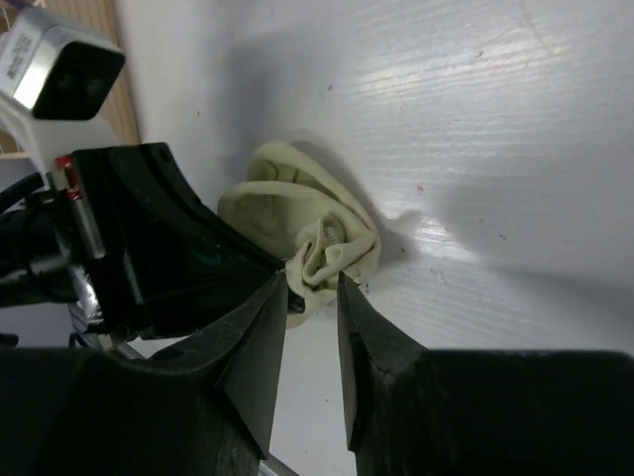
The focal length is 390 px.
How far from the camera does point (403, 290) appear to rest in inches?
7.50

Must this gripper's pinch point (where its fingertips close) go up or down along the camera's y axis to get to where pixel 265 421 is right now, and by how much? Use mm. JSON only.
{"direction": "down", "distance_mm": 32}

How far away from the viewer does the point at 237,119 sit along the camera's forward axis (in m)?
0.245

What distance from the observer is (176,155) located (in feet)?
1.009

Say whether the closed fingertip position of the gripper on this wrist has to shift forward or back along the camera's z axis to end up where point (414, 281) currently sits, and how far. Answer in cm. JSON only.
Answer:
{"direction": "forward", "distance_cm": 3.6}

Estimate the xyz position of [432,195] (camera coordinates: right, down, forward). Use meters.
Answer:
(0.046, -0.017, 0.168)

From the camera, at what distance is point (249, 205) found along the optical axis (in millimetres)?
220

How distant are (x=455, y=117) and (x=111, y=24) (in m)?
0.305

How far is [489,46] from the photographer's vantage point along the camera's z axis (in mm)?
137

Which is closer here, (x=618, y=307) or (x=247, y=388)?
(x=247, y=388)

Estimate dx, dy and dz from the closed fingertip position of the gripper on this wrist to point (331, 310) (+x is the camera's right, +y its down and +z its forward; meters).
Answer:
(0.009, 0.026, 0.081)

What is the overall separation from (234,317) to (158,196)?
120mm

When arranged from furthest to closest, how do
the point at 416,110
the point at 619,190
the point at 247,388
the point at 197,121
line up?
the point at 197,121 > the point at 416,110 > the point at 619,190 > the point at 247,388

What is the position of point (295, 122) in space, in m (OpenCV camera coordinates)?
(-0.016, -0.062, 0.211)

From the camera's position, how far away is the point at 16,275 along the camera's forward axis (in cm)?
20.2

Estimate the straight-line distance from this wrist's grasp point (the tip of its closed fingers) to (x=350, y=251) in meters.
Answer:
0.036

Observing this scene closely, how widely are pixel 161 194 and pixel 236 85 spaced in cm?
8.6

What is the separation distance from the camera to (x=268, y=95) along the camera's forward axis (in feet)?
0.722

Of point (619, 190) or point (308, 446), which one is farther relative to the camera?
point (308, 446)

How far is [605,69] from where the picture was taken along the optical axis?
11.7 cm

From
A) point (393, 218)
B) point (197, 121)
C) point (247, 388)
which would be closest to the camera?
point (247, 388)

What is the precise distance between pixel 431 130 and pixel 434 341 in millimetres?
98

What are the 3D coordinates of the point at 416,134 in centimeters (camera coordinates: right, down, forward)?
(3.9, -4.3, 16.5)

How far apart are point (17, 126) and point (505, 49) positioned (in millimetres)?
210

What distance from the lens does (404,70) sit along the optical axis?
161mm

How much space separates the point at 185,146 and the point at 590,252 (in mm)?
266

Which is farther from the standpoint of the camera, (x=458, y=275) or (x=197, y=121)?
(x=197, y=121)
